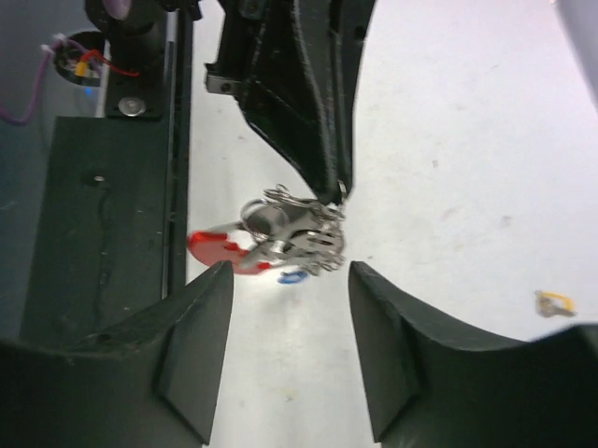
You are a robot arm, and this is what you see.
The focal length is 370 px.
Prompt: How far forward, along the gripper's axis, is the red tag from the tips of the jaws?
[A] 3.4 in
[B] 1.8 in
Response: B

Prompt: left/right distance from the fingertips to the red tag
[A] 1.9 in to the left
[B] 1.9 in to the right
Response: A

